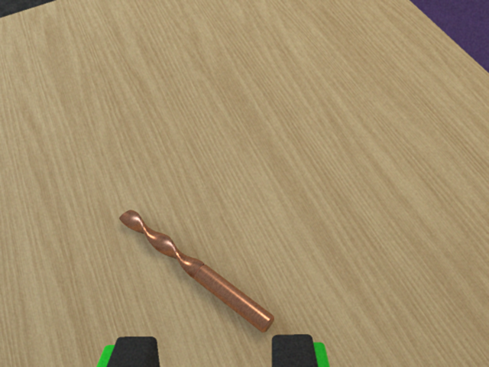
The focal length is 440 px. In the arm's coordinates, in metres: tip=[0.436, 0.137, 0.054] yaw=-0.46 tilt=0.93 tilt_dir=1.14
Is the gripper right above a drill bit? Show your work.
Drill bit: pixel (203, 274)
Going straight down, the gripper lands: below the picture
Error right in the picture: about -0.020 m
Error up in the picture: about 0.066 m
Picture right, in the arm's axes = (cos(yaw), sin(yaw)) = (cos(-0.46), sin(-0.46)) = (0.896, -0.444)
Picture up, in the arm's axes = (-sin(yaw), cos(yaw)) = (0.444, 0.896)
Move = error right * picture right + error up * picture up = -0.020 * (0.896, -0.444) + 0.066 * (0.444, 0.896) = (0.011, 0.068) m
New position = tip + move = (0.436, 0.137) + (0.011, 0.068) = (0.447, 0.205) m
Distance to move = sqrt(0.011^2 + 0.068^2) = 0.069 m
Lined up (within 0.02 m)? 0.069 >= 0.02, so no
